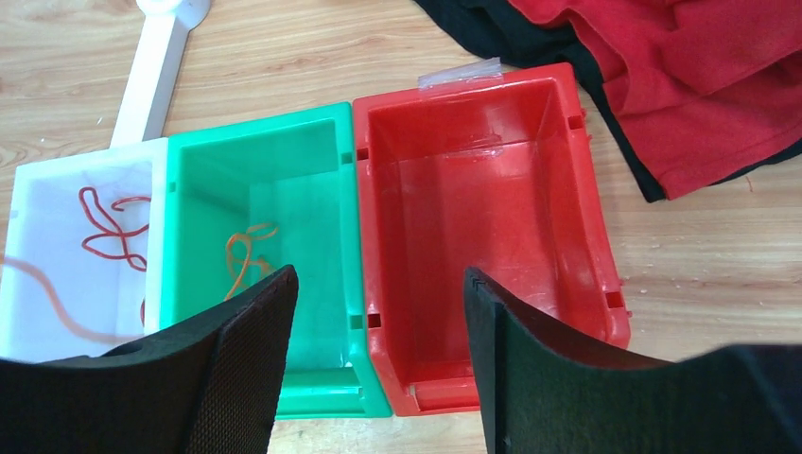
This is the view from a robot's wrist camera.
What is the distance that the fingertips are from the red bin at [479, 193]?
15.5 centimetres

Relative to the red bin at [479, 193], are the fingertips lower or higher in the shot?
lower

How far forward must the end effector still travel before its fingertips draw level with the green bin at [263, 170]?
13.8 centimetres

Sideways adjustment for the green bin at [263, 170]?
9.1 centimetres left

